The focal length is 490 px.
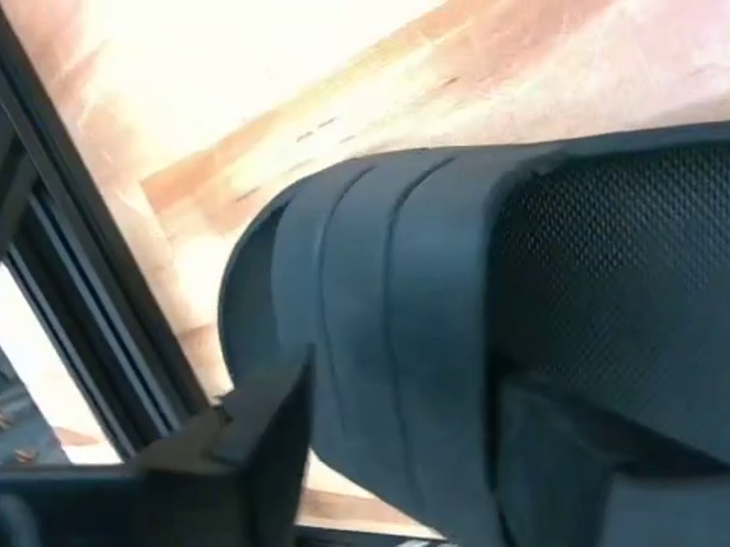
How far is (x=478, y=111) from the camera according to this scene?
0.137 meters

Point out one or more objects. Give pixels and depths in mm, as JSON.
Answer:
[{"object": "wooden table", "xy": [312, 91], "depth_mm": 156}, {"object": "black slide", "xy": [467, 289], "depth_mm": 93}]

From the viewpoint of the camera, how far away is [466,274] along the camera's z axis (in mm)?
93

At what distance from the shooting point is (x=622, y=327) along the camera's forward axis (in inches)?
4.54

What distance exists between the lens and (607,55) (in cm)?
11.9

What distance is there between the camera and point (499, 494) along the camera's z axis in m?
0.088

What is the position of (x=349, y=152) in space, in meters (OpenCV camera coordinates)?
(-0.005, -0.039, 0.158)

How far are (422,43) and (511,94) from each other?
2.9 centimetres

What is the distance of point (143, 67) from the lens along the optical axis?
18.0cm

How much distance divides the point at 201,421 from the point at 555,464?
50 millimetres

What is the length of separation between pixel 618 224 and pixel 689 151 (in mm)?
19

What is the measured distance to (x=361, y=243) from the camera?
11.1 cm

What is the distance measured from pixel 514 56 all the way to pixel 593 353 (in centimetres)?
7.7

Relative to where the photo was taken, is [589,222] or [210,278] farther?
[210,278]

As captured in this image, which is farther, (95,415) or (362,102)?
(95,415)

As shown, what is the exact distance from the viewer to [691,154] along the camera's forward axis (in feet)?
0.330

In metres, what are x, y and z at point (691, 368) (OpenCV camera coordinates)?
(0.074, 0.022, 0.114)

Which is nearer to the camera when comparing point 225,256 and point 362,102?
point 362,102
